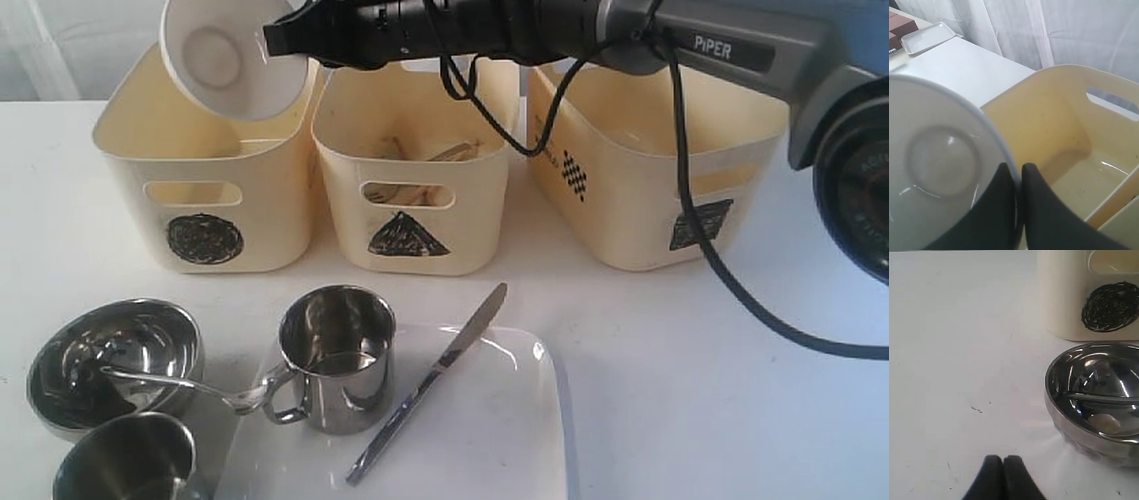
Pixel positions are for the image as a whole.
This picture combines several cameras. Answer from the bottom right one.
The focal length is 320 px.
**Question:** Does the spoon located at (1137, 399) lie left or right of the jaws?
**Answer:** right

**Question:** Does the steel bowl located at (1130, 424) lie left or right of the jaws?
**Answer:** right

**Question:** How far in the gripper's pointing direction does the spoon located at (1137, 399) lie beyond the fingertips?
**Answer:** 0.137 m

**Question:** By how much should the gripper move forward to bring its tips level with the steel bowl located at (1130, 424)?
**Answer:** 0.133 m

